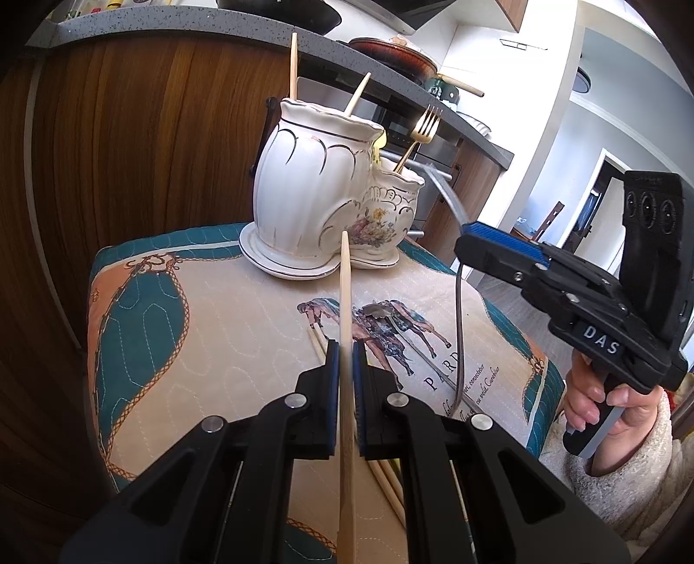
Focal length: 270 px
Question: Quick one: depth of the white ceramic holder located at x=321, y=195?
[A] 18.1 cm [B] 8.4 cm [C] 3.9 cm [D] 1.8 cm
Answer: [A]

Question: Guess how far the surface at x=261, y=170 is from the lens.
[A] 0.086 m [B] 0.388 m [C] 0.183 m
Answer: [C]

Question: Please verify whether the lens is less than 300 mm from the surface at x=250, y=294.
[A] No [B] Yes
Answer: [B]

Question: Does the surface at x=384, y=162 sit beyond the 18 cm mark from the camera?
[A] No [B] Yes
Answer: [B]

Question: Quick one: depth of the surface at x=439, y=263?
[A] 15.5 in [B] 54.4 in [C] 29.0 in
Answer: [A]

